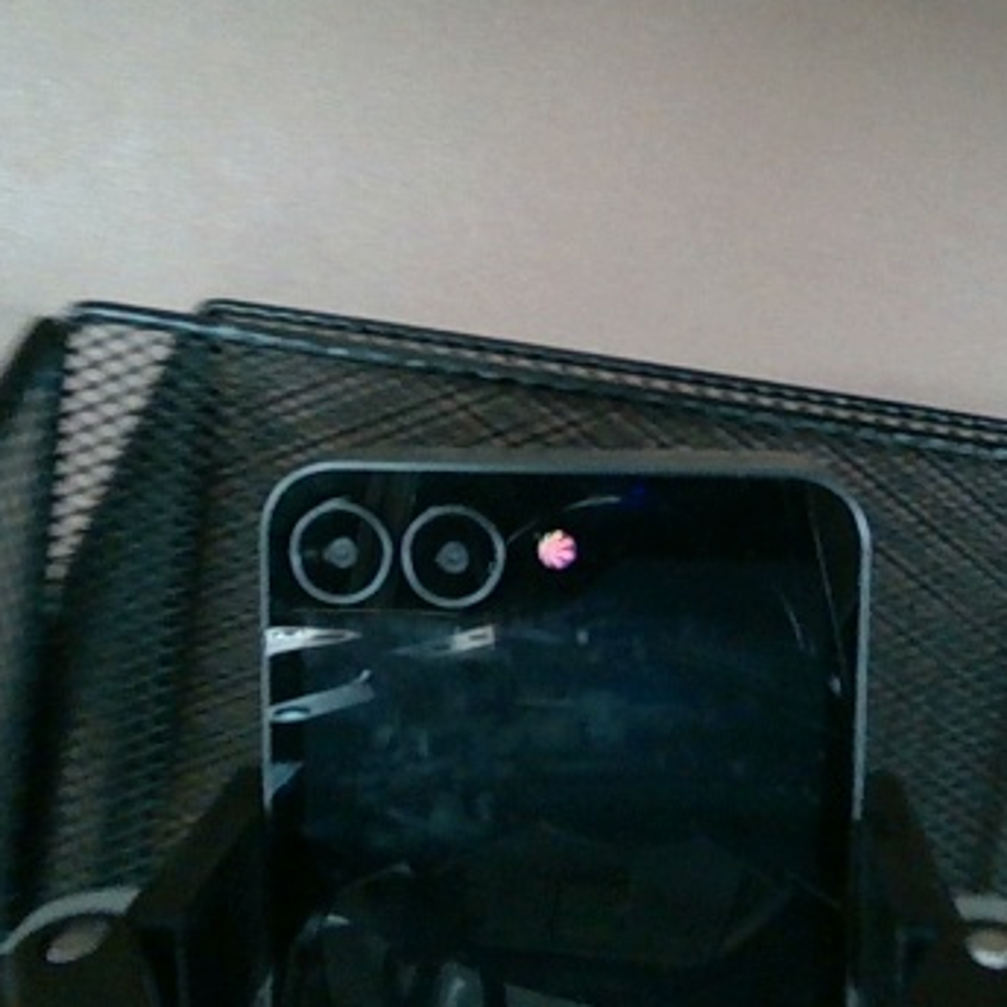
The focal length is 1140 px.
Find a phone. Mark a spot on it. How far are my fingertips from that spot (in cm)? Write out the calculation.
Where the fingertips would meet: at (576, 818), depth ≈ 16.4 cm
Phone: at (563, 695), depth ≈ 14.1 cm
Ahead = object depth − fingertip depth = 14.1 − 16.4 = -2.3 cm
Right of the fingertips ≈ 0.0 cm
Down from the fingertips ≈ -2.4 cm
Straight-line distance = √(ahead² + right² + down²) = √((-2.3)² + 0.0² + (-2.4)²) = 3.3 cm
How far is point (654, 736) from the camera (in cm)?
14.1
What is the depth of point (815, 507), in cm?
14.2
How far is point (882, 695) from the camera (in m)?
0.267
